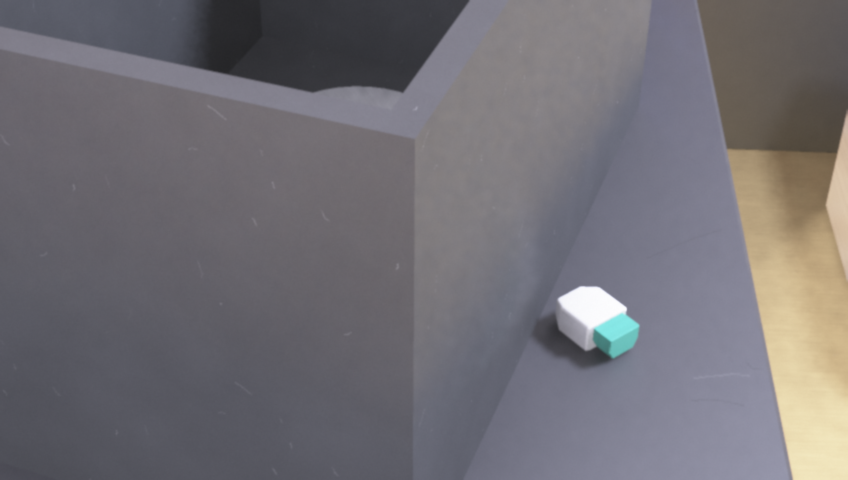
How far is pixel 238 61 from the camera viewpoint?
2.276 ft

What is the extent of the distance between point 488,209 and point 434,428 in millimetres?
68

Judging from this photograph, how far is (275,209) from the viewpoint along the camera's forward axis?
37.5 cm

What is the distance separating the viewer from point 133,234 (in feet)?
1.312

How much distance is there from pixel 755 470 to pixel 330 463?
155 millimetres

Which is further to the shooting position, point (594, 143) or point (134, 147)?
point (594, 143)

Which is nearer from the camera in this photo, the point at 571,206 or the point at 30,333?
the point at 30,333

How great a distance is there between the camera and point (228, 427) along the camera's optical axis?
43.5cm

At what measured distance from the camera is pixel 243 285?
1.300 feet

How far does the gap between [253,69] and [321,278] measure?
0.323 m

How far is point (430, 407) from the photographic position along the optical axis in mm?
420

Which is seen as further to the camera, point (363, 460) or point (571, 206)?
point (571, 206)

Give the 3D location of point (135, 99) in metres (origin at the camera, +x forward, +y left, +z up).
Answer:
(0.370, 0.075, 0.036)

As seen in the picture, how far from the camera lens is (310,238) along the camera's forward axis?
1.236 ft

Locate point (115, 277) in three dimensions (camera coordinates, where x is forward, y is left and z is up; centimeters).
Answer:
(41.3, 8.9, -1.1)

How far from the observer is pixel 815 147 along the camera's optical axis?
218.2 cm

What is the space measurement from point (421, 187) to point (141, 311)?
106 mm
